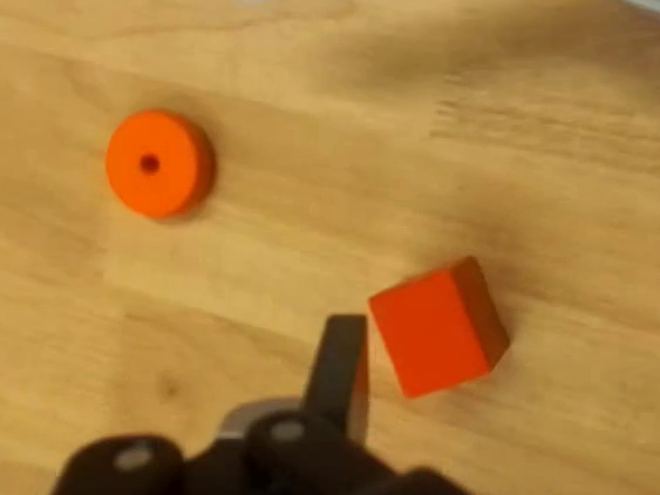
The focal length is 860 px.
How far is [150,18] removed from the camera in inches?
11.95

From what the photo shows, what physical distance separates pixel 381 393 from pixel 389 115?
0.302 feet

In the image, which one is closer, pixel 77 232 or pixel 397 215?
pixel 397 215

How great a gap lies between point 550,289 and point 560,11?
8.5 cm

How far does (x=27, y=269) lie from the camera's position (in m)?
0.334

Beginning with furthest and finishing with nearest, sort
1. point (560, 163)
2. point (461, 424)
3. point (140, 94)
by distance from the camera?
1. point (140, 94)
2. point (461, 424)
3. point (560, 163)

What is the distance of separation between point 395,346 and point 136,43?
0.467 ft

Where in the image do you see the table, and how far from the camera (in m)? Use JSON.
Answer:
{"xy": [654, 173], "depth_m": 0.248}

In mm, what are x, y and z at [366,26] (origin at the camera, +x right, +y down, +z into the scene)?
(12, -71, 276)

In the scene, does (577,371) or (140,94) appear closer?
(577,371)

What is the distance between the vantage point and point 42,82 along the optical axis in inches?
12.68

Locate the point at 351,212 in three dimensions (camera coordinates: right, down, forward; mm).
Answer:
(7, -11, 285)

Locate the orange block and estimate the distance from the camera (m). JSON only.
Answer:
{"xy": [435, 333], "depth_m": 0.244}

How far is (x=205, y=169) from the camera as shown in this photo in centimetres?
29.6

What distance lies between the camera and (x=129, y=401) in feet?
1.062

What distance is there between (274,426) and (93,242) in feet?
0.725

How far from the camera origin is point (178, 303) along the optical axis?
312 mm

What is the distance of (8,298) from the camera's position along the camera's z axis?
1.109 feet

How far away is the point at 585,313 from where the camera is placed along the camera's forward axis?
0.260 metres
